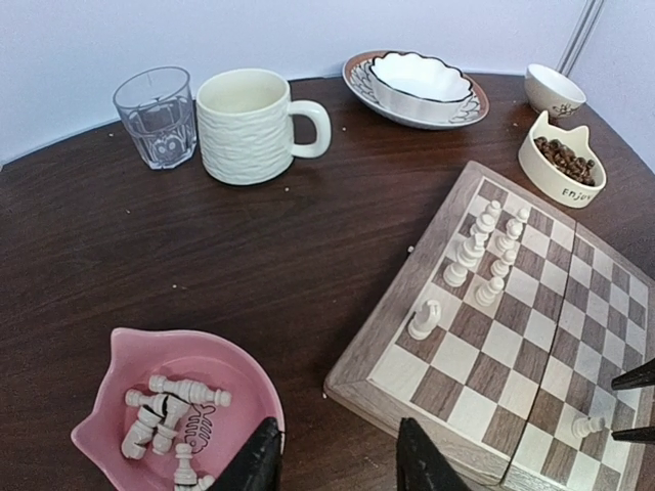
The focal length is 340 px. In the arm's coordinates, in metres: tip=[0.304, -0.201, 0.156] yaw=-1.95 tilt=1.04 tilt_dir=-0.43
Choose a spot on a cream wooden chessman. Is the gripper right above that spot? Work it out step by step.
Cream wooden chessman: at (191, 391)
Going straight down, the gripper lands at: (321, 453)
Gap right in the image: about -0.087 m
Gap up in the image: about 0.033 m
Image right, in the arm's axes = (cos(yaw), sin(yaw)) = (cos(-1.95), sin(-1.95)) = (-0.370, -0.929)
Image up, in the arm's axes = (-sin(yaw), cos(yaw)) = (0.929, -0.370)
Move = gap right * image right + gap up * image up = -0.087 * (-0.370, -0.929) + 0.033 * (0.929, -0.370) = (0.063, 0.069) m
Target = tip + move = (0.304, -0.201) + (0.063, 0.069) = (0.367, -0.132) m
Distance to move = sqrt(0.063^2 + 0.069^2) = 0.093 m
Lined up (within 0.02 m)? 0.093 >= 0.02, so no
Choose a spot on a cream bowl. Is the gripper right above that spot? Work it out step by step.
Cream bowl: at (558, 186)
Going straight down, the gripper lands at: (321, 453)
Gap right in the image: about 0.280 m
Gap up in the image: about 0.270 m
Image right, in the arm's axes = (cos(yaw), sin(yaw)) = (cos(-1.95), sin(-1.95)) = (-0.370, -0.929)
Image up, in the arm's axes = (-sin(yaw), cos(yaw)) = (0.929, -0.370)
Move = gap right * image right + gap up * image up = 0.280 * (-0.370, -0.929) + 0.270 * (0.929, -0.370) = (0.147, -0.360) m
Target = tip + move = (0.304, -0.201) + (0.147, -0.360) = (0.451, -0.561) m
Distance to move = sqrt(0.147^2 + (-0.360)^2) = 0.389 m
Lined up (within 0.02 m)? 0.389 >= 0.02, so no
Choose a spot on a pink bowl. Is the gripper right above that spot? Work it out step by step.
Pink bowl: at (201, 357)
Going straight down, the gripper lands at: (321, 453)
Gap right in the image: about -0.087 m
Gap up in the image: about 0.060 m
Image right, in the arm's axes = (cos(yaw), sin(yaw)) = (cos(-1.95), sin(-1.95)) = (-0.370, -0.929)
Image up, in the arm's axes = (-sin(yaw), cos(yaw)) = (0.929, -0.370)
Move = gap right * image right + gap up * image up = -0.087 * (-0.370, -0.929) + 0.060 * (0.929, -0.370) = (0.088, 0.059) m
Target = tip + move = (0.304, -0.201) + (0.088, 0.059) = (0.392, -0.142) m
Distance to move = sqrt(0.088^2 + 0.059^2) = 0.106 m
Lined up (within 0.02 m)? 0.106 >= 0.02, so no
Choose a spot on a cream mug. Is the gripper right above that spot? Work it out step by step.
Cream mug: at (226, 102)
Going straight down, the gripper lands at: (321, 453)
Gap right in the image: about -0.112 m
Gap up in the image: about 0.302 m
Image right, in the arm's axes = (cos(yaw), sin(yaw)) = (cos(-1.95), sin(-1.95)) = (-0.370, -0.929)
Image up, in the arm's axes = (-sin(yaw), cos(yaw)) = (0.929, -0.370)
Move = gap right * image right + gap up * image up = -0.112 * (-0.370, -0.929) + 0.302 * (0.929, -0.370) = (0.322, -0.008) m
Target = tip + move = (0.304, -0.201) + (0.322, -0.008) = (0.626, -0.209) m
Distance to move = sqrt(0.322^2 + (-0.008)^2) = 0.322 m
Lined up (within 0.02 m)? 0.322 >= 0.02, so no
